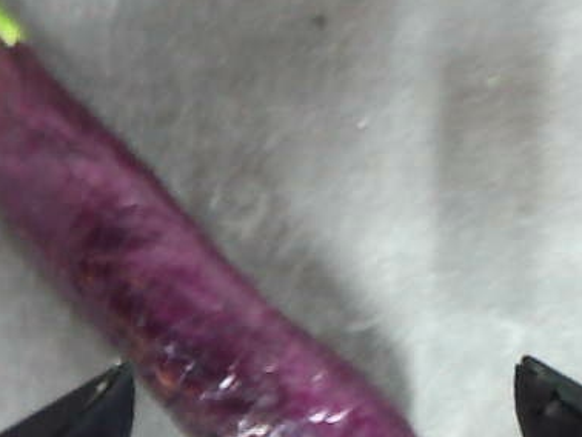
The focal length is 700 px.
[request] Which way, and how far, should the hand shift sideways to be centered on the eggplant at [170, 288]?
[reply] Looks like 3.3 cm to the left.
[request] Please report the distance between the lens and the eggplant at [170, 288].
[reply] It's about 14.9 cm away.
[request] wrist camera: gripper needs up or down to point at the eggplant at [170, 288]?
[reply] I'd say up.
